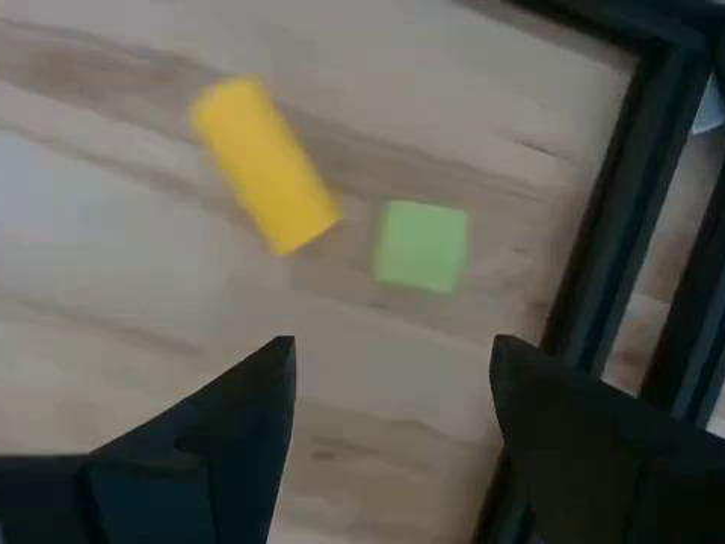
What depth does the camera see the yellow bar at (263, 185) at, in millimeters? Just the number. 172
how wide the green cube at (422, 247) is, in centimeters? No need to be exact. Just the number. 3
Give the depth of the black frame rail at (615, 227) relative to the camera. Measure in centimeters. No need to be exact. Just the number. 20
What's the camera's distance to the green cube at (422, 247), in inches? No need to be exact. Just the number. 7
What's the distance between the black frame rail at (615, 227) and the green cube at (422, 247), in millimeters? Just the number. 85
